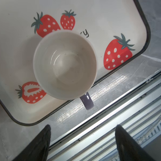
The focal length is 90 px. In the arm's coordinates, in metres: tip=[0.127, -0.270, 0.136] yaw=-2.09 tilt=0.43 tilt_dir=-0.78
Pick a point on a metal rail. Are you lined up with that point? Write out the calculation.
Metal rail: at (111, 125)
Going straight down, the gripper lands at: (76, 98)
Offset right in the picture: about 0.091 m
Offset up in the picture: about -0.071 m
Picture right, in the arm's axes = (cos(yaw), sin(yaw)) = (cos(-2.09), sin(-2.09)) = (-0.496, -0.868)
Picture up, in the arm's axes = (-sin(yaw), cos(yaw)) = (0.868, -0.496)
Move = offset right * picture right + offset up * picture up = 0.091 * (-0.496, -0.868) + (-0.071) * (0.868, -0.496) = (-0.107, -0.044) m
Goal = tip + move = (0.127, -0.270) + (-0.107, -0.044) = (0.020, -0.314) m
Distance to move = sqrt((-0.107)^2 + (-0.044)^2) = 0.116 m
Lined up (within 0.02 m)? 0.116 >= 0.02, so no
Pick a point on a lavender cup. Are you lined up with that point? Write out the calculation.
Lavender cup: at (65, 65)
Going straight down, the gripper lands at: (76, 98)
Offset right in the picture: about -0.024 m
Offset up in the picture: about 0.073 m
Picture right, in the arm's axes = (cos(yaw), sin(yaw)) = (cos(-2.09), sin(-2.09)) = (-0.496, -0.868)
Picture up, in the arm's axes = (-sin(yaw), cos(yaw)) = (0.868, -0.496)
Move = offset right * picture right + offset up * picture up = -0.024 * (-0.496, -0.868) + 0.073 * (0.868, -0.496) = (0.075, -0.015) m
Goal = tip + move = (0.127, -0.270) + (0.075, -0.015) = (0.202, -0.285) m
Distance to move = sqrt(0.075^2 + (-0.015)^2) = 0.076 m
Lined up (within 0.02 m)? 0.076 >= 0.02, so no
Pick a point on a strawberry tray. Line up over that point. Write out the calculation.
Strawberry tray: at (3, 70)
Going straight down, the gripper lands at: (76, 98)
Offset right in the picture: about -0.154 m
Offset up in the picture: about 0.063 m
Picture right, in the arm's axes = (cos(yaw), sin(yaw)) = (cos(-2.09), sin(-2.09)) = (-0.496, -0.868)
Picture up, in the arm's axes = (-sin(yaw), cos(yaw)) = (0.868, -0.496)
Move = offset right * picture right + offset up * picture up = -0.154 * (-0.496, -0.868) + 0.063 * (0.868, -0.496) = (0.131, 0.102) m
Goal = tip + move = (0.127, -0.270) + (0.131, 0.102) = (0.258, -0.168) m
Distance to move = sqrt(0.131^2 + 0.102^2) = 0.166 m
Lined up before moving (within 0.02 m)? 0.166 >= 0.02, so no
